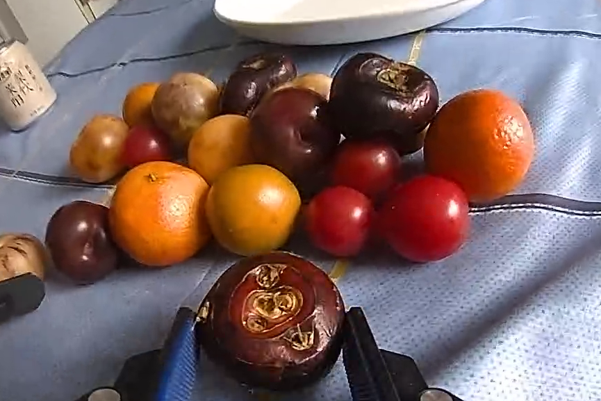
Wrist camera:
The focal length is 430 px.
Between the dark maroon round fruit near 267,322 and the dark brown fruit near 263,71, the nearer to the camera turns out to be the dark maroon round fruit.
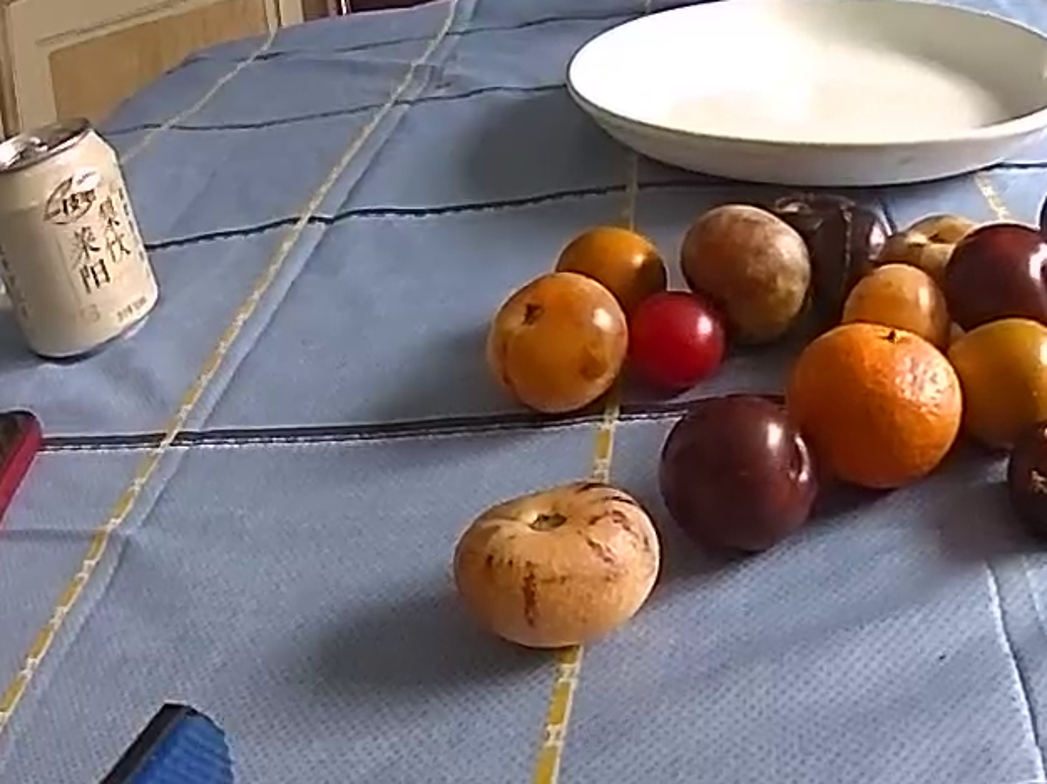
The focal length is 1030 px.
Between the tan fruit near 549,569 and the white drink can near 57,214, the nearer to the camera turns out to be the tan fruit.
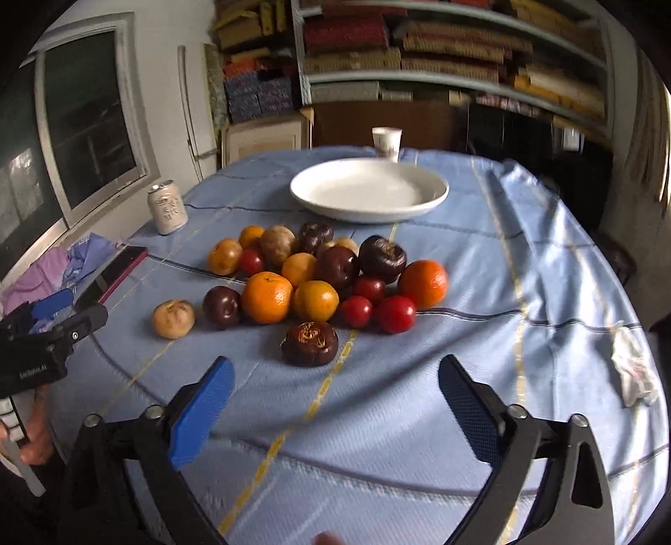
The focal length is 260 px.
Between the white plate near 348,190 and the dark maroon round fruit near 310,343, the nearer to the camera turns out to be the dark maroon round fruit.
